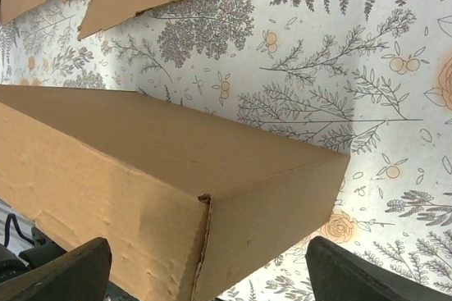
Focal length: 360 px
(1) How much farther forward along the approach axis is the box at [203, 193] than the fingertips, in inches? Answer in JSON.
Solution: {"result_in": 0.6}
